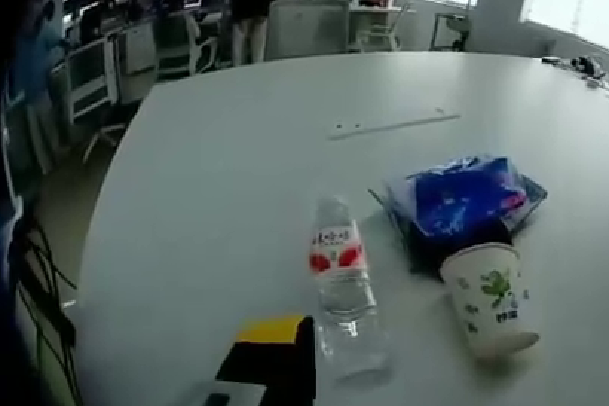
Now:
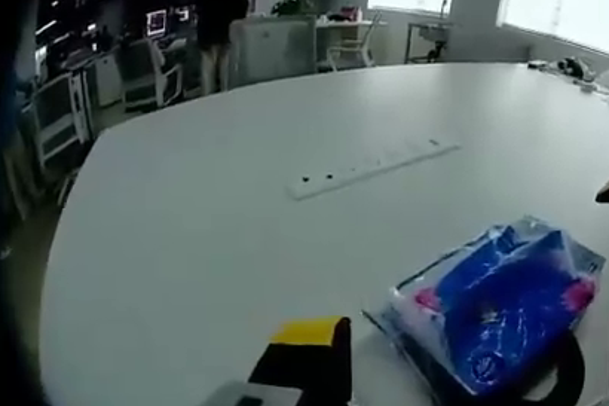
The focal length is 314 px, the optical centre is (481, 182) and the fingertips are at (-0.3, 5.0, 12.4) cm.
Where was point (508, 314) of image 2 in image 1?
[461, 201]
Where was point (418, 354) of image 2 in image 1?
[399, 216]
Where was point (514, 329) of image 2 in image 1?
[462, 209]
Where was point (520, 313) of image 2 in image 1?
[468, 200]
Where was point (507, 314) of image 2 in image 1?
[460, 201]
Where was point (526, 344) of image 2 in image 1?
[468, 218]
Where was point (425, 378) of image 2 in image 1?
[401, 232]
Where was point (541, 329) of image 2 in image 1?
[480, 213]
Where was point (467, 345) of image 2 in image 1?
[429, 211]
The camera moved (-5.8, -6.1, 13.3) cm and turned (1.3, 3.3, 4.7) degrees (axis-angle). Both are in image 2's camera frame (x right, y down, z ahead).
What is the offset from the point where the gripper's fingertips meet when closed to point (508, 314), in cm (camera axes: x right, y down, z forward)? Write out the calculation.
Match in image 1: (461, 201)
Lens distortion: too large to triangulate
Depth ≈ 20.6 cm
Right of the camera ≈ 1.9 cm
Down from the camera ≈ 9.3 cm
From the fingertips = (right, down, depth) - fingertips = (1.9, 9.3, 20.6) - (-0.3, 5.0, 12.4) = (2.2, 4.3, 8.2) cm
Between the fingers? no
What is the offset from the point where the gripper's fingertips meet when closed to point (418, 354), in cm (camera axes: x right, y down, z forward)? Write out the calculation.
Match in image 1: (399, 216)
Lens distortion: too large to triangulate
Depth ≈ 18.1 cm
Right of the camera ≈ -4.2 cm
Down from the camera ≈ 11.3 cm
From the fingertips = (right, down, depth) - fingertips = (-4.2, 11.3, 18.1) - (-0.3, 5.0, 12.4) = (-3.9, 6.3, 5.7) cm
Between the fingers? no
